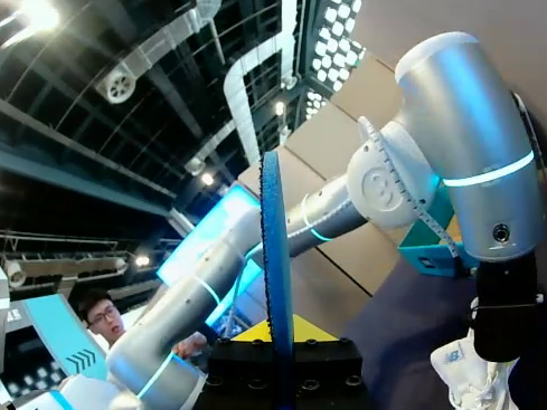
Operator: How far is pixel column 215, row 55 from where the picture was taken? [metres] Just the number.
Robot: 4.55
Operator: quick q: pixel column 100, row 135 under 8.4 m from the cam?
Robot: Yes.
Operator: Check if pixel column 169, row 392 is closer to camera than pixel column 143, row 178.
Robot: Yes.
Operator: How far is pixel column 406, row 165 from me, looking through this camera? [metres] Just the number.
Robot: 0.17
